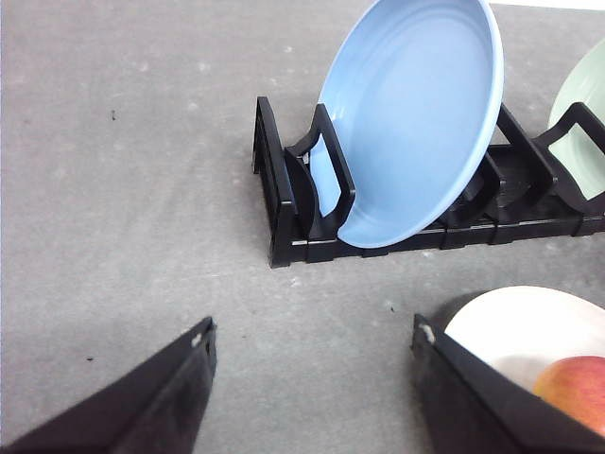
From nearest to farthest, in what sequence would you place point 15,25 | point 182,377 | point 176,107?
point 182,377 → point 176,107 → point 15,25

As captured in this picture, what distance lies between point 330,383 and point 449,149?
0.18 metres

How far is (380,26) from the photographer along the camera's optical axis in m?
0.36

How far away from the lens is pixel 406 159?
1.076 feet

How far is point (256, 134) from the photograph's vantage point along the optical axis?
1.310ft

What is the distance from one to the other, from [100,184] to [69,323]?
13.1 centimetres

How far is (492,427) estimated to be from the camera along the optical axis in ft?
0.25

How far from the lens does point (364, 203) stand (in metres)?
0.36

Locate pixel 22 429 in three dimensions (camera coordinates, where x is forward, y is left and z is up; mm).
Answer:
(255, 174, -121)

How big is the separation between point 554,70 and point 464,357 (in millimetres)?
668

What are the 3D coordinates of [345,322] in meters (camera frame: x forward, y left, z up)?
(0.333, -0.024, -0.074)

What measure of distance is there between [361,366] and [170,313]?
0.14 m

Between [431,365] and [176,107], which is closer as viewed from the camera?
[431,365]

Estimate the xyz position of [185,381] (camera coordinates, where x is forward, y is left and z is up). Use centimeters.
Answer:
(9.6, 2.9, -3.5)

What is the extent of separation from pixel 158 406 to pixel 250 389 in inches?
8.72

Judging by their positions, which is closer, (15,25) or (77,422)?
(77,422)

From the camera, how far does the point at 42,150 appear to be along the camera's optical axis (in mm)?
391

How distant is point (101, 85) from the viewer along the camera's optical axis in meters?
0.46

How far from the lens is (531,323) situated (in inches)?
13.61

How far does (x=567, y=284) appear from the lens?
39.1 centimetres

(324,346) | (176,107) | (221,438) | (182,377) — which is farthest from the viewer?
(176,107)

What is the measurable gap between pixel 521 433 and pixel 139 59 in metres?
0.54
